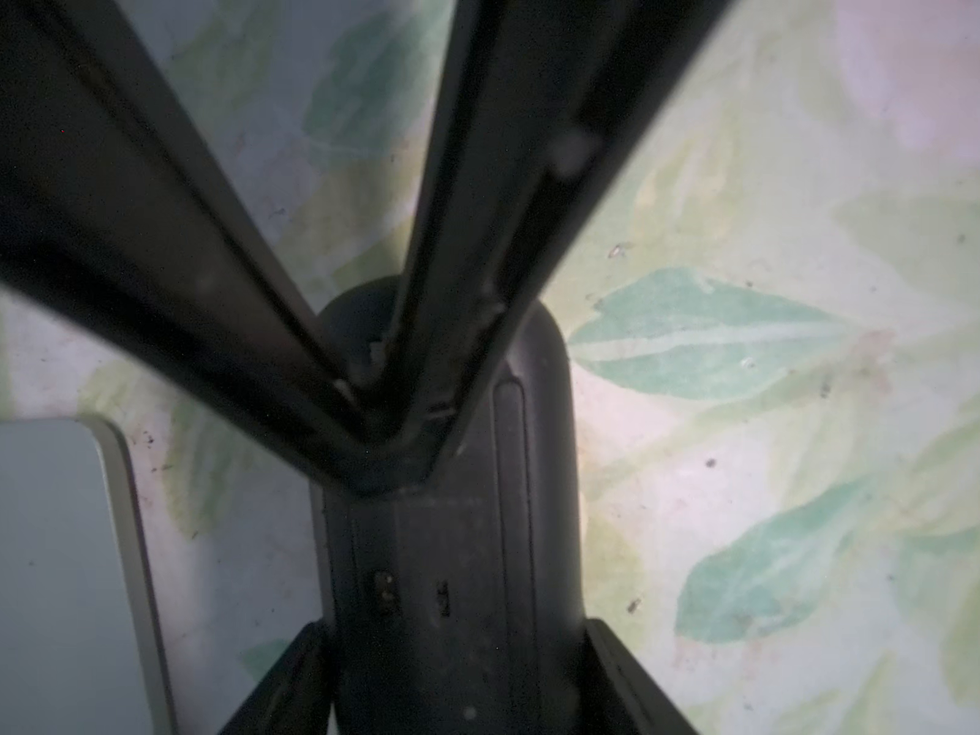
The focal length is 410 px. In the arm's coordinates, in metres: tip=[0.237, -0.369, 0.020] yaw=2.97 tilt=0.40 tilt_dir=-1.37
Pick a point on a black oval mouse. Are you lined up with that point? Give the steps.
Black oval mouse: at (440, 573)
Where the gripper would land: (455, 627)
Error right in the image ≈ 0.001 m
Error up in the image ≈ 0.024 m
Image right, in the arm's axes = (cos(yaw), sin(yaw)) = (cos(2.97), sin(2.97)) = (-0.985, 0.171)
Image up, in the arm's axes = (-sin(yaw), cos(yaw)) = (-0.171, -0.985)
Move = error right × image right + error up × image up = 0.001 × (-0.985, 0.171) + 0.024 × (-0.171, -0.985) = (-0.005, -0.023) m
New position = tip + move = (0.237, -0.369) + (-0.005, -0.023) = (0.232, -0.392) m
Distance to move = √((-0.005)² + (-0.023)²) = 0.024 m
Lined up (within 0.02 m)? 0.024 ≥ 0.02, so no
